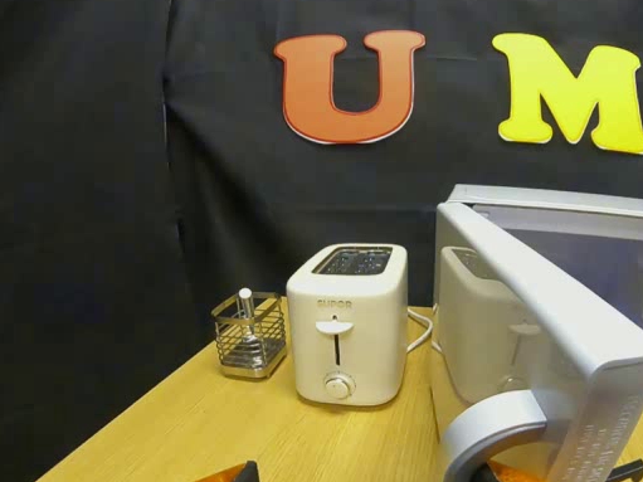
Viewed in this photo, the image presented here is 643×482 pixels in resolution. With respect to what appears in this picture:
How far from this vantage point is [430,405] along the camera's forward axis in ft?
1.29

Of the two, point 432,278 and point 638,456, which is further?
point 432,278

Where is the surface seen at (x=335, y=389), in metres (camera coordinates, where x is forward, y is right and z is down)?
(0.394, 0.012, 0.175)

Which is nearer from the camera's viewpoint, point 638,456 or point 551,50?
point 638,456

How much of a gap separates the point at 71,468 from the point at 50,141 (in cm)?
61.4

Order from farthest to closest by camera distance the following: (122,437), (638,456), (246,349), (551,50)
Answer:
(551,50)
(246,349)
(122,437)
(638,456)

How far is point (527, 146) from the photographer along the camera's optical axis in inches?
27.18

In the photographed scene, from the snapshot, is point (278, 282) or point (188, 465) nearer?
point (188, 465)

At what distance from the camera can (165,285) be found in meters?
0.82

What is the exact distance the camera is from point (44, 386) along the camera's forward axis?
1.925 ft

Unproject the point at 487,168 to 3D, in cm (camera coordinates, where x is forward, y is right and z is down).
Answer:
(71.6, 31.1, -16.8)

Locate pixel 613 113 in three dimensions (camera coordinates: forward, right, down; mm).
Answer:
(626, 571, -326)

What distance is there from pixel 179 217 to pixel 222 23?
51.7 cm

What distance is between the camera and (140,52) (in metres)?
0.72

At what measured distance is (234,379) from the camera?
1.585 feet

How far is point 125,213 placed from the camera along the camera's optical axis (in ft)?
2.44

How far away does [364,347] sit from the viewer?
0.39 m

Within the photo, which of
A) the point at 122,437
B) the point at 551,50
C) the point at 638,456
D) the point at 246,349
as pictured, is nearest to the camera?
the point at 638,456

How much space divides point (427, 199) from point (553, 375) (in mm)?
675

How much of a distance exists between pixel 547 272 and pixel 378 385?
0.30 m

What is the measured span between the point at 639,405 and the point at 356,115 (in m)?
0.76

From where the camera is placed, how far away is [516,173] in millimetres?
703

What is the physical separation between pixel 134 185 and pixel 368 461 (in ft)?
2.34
